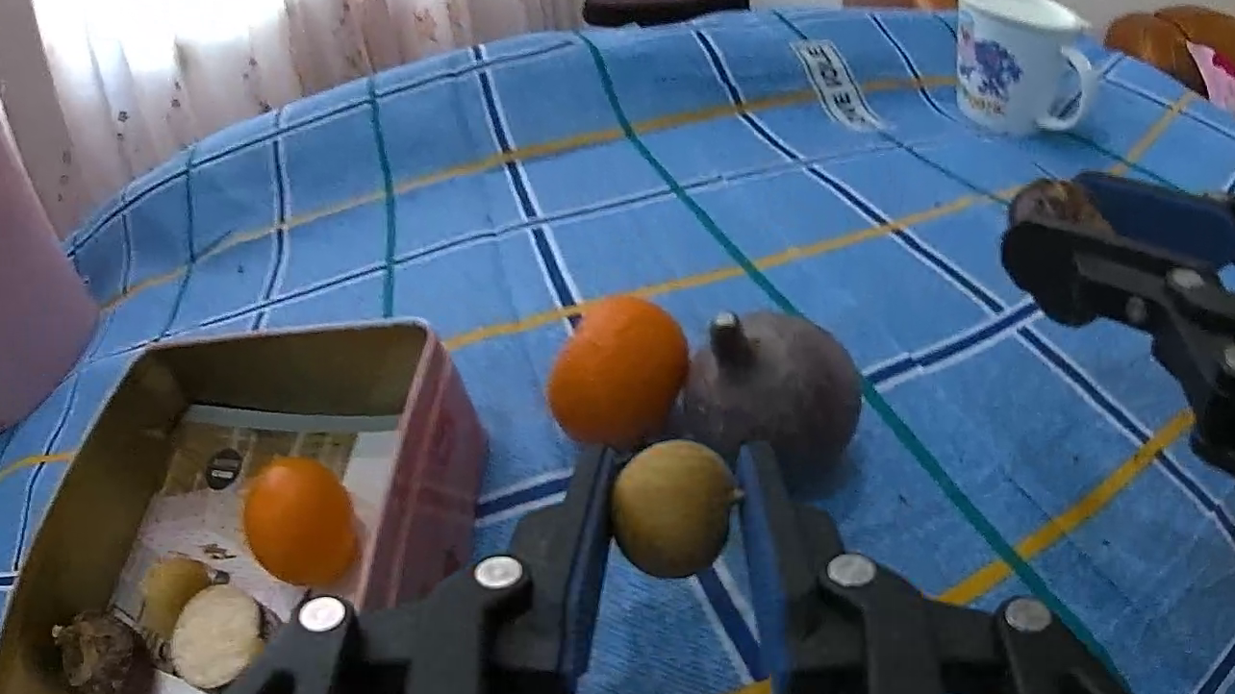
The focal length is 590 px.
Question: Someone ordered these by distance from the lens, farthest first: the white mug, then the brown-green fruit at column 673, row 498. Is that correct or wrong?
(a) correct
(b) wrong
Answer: (a)

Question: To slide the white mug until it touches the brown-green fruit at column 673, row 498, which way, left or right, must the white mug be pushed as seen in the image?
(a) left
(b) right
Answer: (a)

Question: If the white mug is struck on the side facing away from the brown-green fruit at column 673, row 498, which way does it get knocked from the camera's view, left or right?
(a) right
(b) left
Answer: (b)

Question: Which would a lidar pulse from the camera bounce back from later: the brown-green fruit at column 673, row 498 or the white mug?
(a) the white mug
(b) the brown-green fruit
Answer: (a)

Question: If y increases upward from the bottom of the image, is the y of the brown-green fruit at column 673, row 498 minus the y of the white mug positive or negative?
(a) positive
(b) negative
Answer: (b)

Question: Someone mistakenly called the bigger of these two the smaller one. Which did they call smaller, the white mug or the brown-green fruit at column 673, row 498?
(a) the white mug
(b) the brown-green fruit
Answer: (a)

